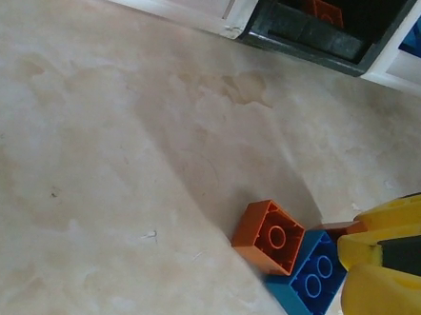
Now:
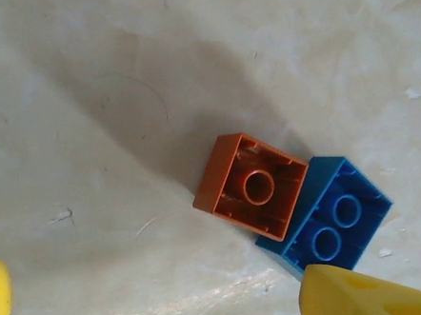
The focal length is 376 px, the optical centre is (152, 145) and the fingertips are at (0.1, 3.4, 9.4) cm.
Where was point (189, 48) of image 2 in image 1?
[234, 146]
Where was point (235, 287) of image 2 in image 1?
out of view
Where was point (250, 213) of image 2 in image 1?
[272, 252]
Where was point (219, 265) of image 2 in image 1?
[240, 295]
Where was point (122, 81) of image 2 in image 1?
[196, 156]
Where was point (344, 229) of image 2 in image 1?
[323, 279]
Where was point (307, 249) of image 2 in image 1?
[302, 286]
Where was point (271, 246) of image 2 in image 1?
[281, 279]
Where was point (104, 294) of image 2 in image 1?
[167, 298]
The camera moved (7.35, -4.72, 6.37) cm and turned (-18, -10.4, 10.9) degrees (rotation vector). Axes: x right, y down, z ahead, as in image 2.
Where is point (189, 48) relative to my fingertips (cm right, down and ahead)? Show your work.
Same point in image 1: (234, 146)
Lens distortion: small
Corrected for the turn = (234, 146) rotated by (18, 10.4, -10.9) degrees = (303, -4)
Disparity in x = 303 - 189 = 114 px
Pixels from centre = 303 - 152 = 151 px
Depth = (focal length * move right - pixels from centre * move ahead) / disparity = (376 * 7.35 - 151 * 6.37) / 114 = (2763.6 - 961.87) / 114 = 1801.73 / 114 = 15.8 cm
Right of the camera = (x - centre x) * depth / focal length = (189 - 152) * 15.8 / 376 = 1.6 cm
Down from the camera = (y - centre y) * depth / focal length = (48 - 145) * 15.8 / 376 = -4.1 cm
Offset = (right, down, depth) - fingertips = (1.6, -4.1, 15.8) - (0.1, 3.4, 9.4) = (1.5, -7.5, 6.4) cm
Is that point where the fingertips would close? no
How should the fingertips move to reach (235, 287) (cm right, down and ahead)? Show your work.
Same point in image 1: out of view, so can't triangulate
Depth by eye: about 16.0 cm
Right of the camera = (x - centre x) * depth / focal length = (235 - 152) * 16.0 / 376 = 3.5 cm
Down from the camera = (y - centre y) * depth / focal length = (287 - 145) * 16.0 / 376 = 6.0 cm
Offset = (right, down, depth) - fingertips = (3.5, 6.0, 16.0) - (0.1, 3.4, 9.4) = (3.4, 2.6, 6.6) cm
Is that point where the fingertips would close? no
